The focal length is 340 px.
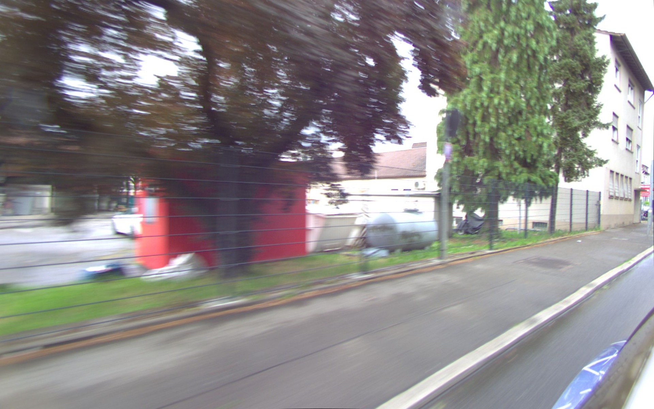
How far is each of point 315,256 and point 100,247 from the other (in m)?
7.72

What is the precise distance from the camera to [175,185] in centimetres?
622

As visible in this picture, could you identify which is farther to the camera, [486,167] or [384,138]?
[486,167]

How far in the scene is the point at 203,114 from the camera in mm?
5286

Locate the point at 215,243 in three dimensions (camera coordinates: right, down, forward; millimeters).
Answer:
(-2028, 768, 6368)

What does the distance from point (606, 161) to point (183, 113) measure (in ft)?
58.3

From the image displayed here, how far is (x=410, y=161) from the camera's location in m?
29.2

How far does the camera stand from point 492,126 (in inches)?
474

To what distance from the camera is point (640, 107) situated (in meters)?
22.5

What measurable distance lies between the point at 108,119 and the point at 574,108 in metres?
18.2

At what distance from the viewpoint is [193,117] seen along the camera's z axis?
5.64m

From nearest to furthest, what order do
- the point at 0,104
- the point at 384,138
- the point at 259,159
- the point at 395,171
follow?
1. the point at 0,104
2. the point at 259,159
3. the point at 384,138
4. the point at 395,171

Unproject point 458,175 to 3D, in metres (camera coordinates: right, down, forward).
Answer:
(5.48, -0.97, 13.62)

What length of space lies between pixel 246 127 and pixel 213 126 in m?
0.59

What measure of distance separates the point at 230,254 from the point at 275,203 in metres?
1.76

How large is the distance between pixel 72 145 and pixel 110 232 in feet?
47.6

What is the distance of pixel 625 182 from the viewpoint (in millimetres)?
20296

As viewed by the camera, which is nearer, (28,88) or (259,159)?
(28,88)

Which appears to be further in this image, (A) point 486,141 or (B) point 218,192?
(A) point 486,141

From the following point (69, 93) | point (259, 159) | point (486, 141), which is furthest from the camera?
point (486, 141)

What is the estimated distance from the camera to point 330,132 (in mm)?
5263

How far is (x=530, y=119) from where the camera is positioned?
1193 cm

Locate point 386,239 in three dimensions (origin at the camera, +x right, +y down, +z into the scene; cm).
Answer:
(195, 113, 1027)
